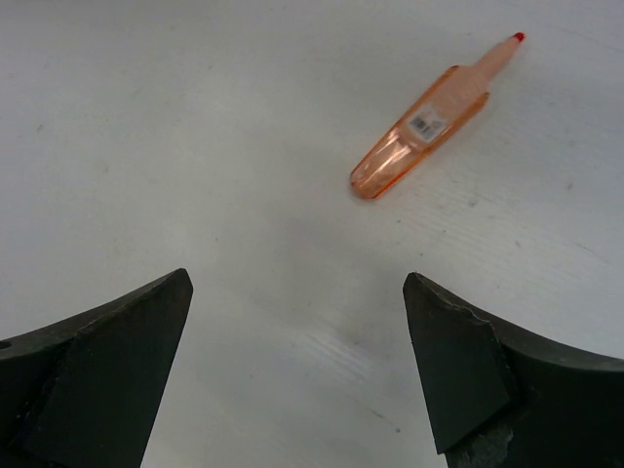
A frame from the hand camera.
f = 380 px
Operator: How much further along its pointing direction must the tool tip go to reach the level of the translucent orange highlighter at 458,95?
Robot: That'd be 0.100 m.
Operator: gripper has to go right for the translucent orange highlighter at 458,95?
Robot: yes
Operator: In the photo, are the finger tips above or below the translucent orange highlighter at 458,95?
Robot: In the photo, the finger tips are below the translucent orange highlighter at 458,95.
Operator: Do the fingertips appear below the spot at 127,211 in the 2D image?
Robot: Yes.
